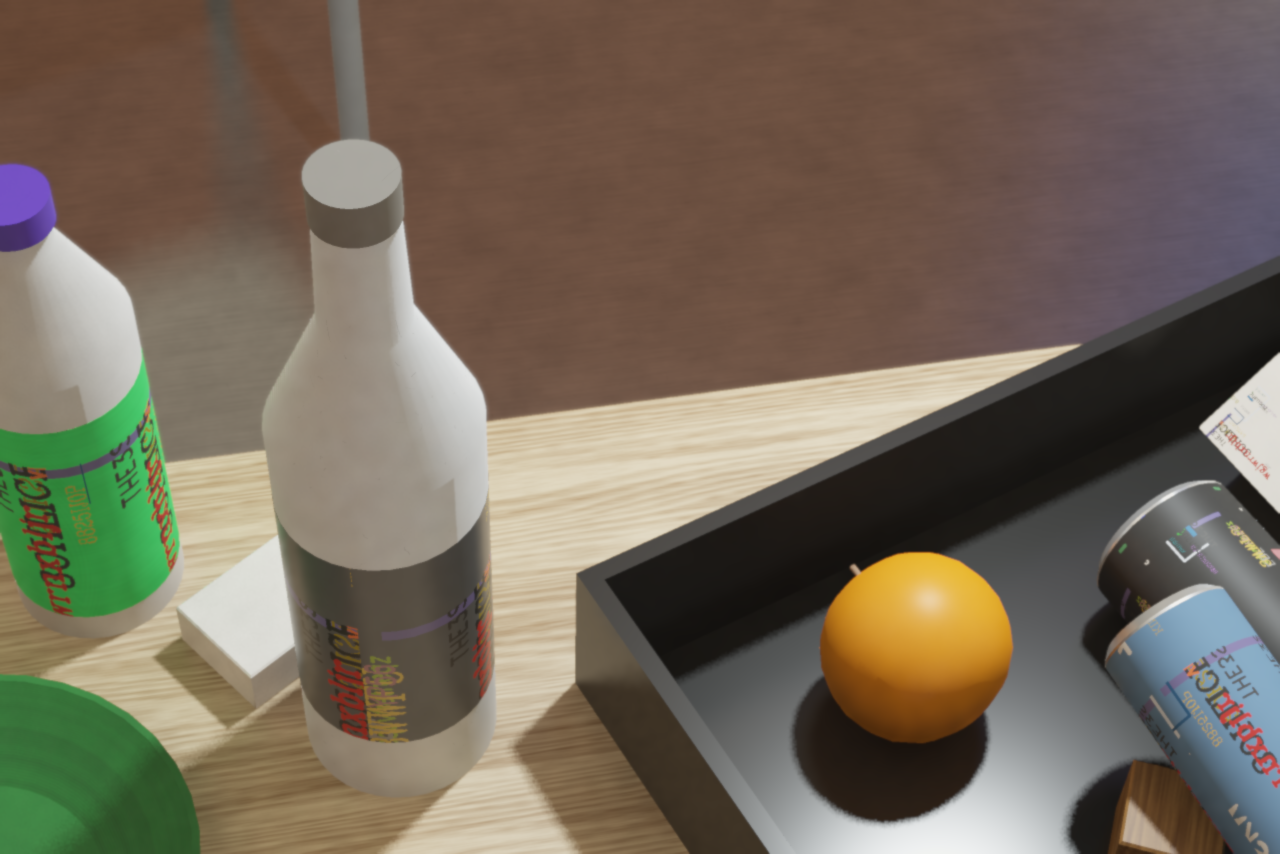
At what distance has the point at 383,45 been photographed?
2.491 m

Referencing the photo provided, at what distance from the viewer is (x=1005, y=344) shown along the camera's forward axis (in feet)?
7.356

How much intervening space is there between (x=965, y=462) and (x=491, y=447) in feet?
0.681

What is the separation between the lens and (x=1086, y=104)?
246.2cm

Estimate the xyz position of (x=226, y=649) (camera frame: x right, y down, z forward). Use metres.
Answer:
(-0.164, 0.088, 0.929)

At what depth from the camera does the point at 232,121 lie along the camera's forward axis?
7.908 ft

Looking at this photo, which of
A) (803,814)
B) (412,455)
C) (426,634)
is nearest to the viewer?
(412,455)

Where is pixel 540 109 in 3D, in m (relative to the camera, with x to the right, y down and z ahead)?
(-0.103, -0.330, 2.434)

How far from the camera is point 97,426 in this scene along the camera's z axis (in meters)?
0.866

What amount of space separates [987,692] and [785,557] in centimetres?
10.5

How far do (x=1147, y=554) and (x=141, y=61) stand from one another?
1754 mm

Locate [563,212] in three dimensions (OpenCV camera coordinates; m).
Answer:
(-0.076, -0.214, 2.339)

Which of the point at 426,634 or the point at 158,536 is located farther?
the point at 158,536

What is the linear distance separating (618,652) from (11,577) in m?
0.271

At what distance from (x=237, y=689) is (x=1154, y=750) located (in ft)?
1.208

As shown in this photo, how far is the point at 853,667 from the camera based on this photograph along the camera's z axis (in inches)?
35.13

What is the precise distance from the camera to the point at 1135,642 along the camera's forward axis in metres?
0.861

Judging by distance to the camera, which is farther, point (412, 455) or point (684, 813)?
point (684, 813)

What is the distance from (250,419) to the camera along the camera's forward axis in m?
2.157

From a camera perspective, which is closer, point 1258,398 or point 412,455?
point 412,455

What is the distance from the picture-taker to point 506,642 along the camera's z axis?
0.963 m

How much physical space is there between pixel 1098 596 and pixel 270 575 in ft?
1.130

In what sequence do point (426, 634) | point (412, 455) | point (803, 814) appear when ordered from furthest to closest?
point (803, 814) → point (426, 634) → point (412, 455)
